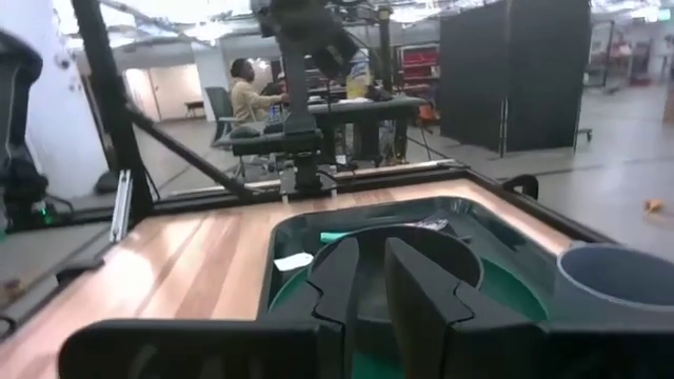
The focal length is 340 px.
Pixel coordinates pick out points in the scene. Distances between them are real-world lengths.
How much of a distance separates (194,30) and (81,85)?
1.315 metres

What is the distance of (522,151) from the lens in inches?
158.67

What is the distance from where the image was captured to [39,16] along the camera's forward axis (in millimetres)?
3200

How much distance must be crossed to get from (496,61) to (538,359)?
14.695 ft

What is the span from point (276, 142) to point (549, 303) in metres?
1.036

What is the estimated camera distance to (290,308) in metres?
0.063

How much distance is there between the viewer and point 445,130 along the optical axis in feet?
16.601

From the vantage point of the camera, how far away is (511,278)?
35.8cm

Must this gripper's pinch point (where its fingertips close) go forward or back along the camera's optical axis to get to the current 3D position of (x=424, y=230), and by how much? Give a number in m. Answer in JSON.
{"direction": "forward", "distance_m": 0.250}

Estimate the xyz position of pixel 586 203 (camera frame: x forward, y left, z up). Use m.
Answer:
(2.644, -1.937, -0.097)

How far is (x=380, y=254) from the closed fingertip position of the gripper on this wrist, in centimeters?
26.5

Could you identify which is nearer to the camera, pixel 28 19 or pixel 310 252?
pixel 310 252

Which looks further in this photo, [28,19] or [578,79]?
[578,79]

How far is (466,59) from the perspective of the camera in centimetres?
436.9

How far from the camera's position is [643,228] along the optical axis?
86.56 inches

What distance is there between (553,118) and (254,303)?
4391 mm

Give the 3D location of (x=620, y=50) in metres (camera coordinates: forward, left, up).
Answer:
(4.490, -3.752, 1.872)

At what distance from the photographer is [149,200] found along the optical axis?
73.9cm

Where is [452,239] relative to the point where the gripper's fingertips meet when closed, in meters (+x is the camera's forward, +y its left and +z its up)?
(0.231, -0.104, -0.029)

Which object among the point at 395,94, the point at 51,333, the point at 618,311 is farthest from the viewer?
the point at 395,94

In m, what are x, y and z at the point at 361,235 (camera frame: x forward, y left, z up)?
(0.366, -0.026, -0.047)

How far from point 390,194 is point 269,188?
275 millimetres

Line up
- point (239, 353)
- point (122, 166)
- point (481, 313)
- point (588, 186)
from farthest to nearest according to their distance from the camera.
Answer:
1. point (588, 186)
2. point (122, 166)
3. point (481, 313)
4. point (239, 353)

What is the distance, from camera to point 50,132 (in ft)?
11.249

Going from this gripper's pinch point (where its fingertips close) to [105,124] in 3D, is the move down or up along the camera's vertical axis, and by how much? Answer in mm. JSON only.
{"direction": "up", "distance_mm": 150}

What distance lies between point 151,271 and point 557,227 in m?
0.611
